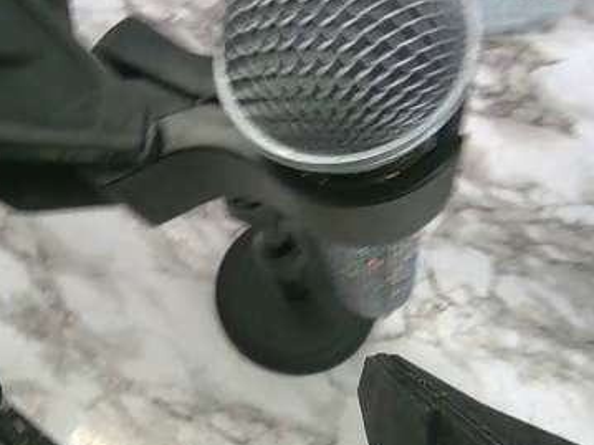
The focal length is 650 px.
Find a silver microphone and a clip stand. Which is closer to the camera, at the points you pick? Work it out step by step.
Silver microphone: at (343, 60), depth: about 15.4 cm
Clip stand: at (285, 316), depth: about 43.6 cm
Compare the depths: 15.4 < 43.6
Closer to the camera: silver microphone
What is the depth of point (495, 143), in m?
0.441
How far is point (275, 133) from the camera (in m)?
0.165
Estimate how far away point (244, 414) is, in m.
0.435
